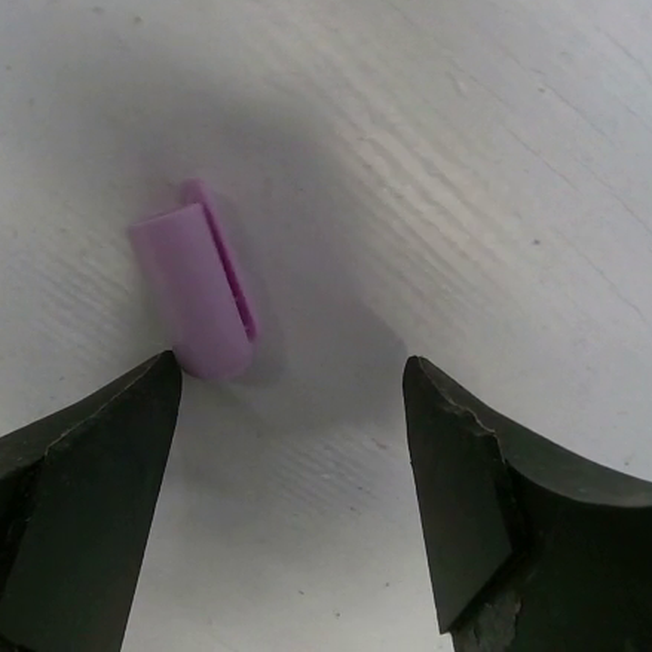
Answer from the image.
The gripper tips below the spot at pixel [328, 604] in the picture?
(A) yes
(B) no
(B)
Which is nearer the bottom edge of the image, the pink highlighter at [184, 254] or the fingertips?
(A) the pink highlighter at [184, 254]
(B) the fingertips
(B)
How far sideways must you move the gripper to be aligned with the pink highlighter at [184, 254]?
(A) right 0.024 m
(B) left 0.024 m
(B)
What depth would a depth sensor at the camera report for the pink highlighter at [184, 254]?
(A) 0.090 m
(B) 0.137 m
(B)
